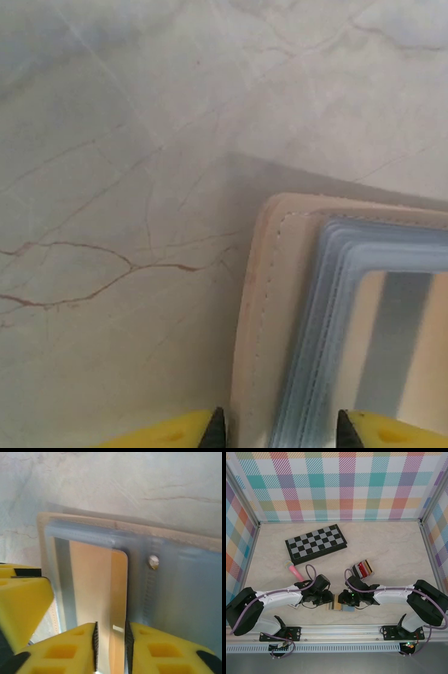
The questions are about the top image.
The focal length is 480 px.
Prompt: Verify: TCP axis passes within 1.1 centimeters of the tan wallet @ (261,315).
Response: Nope.

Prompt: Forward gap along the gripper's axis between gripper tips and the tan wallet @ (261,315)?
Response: 9 millimeters.

